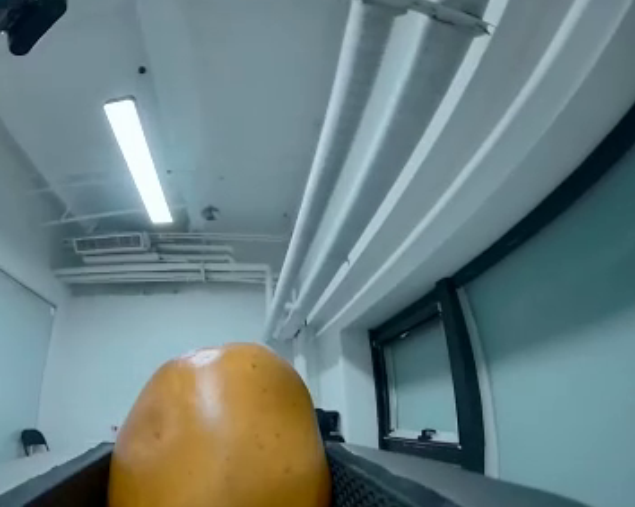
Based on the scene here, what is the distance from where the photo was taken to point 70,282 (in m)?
2.519

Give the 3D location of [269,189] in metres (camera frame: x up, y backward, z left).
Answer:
(0.719, -3.014, 0.495)

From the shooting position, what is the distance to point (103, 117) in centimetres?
188.1

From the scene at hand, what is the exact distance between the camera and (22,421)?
1.354 m

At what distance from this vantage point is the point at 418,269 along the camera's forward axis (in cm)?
144.3

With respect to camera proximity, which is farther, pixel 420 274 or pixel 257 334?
pixel 257 334

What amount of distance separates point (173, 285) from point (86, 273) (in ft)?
3.842

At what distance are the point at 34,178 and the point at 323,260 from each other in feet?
11.107

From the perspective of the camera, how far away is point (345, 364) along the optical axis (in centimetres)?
218.5

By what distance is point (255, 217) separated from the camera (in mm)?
3354

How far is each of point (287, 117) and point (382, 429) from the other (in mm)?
2694

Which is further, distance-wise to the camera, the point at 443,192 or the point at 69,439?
the point at 69,439

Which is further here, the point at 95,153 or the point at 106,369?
the point at 106,369

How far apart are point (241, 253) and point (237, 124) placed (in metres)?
1.716

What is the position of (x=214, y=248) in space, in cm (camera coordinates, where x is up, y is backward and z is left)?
(9.6, -317.6, 123.4)

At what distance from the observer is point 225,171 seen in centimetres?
272.1

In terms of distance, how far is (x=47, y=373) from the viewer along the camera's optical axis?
197.1cm
